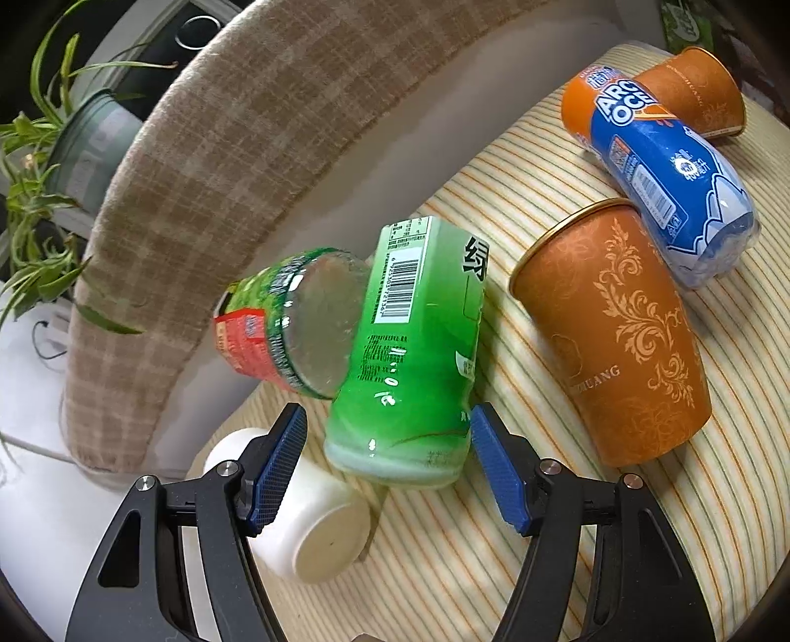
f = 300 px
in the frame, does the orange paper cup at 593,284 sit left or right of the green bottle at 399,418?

Right.

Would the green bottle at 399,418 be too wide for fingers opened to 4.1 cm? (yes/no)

Yes.

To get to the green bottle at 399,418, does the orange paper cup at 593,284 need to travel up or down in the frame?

Down.

